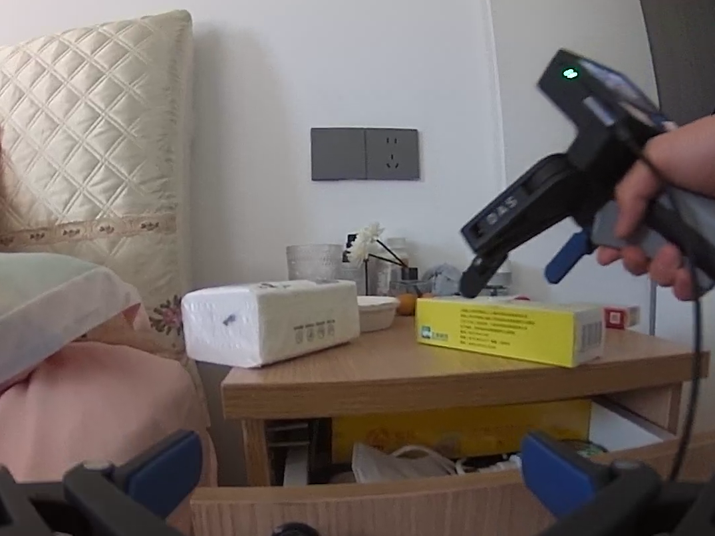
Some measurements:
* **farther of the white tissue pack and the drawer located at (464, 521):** the white tissue pack
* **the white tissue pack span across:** 58 mm
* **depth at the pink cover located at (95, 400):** 356 mm
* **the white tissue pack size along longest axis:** 155 mm
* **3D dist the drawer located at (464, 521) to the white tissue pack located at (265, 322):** 198 mm
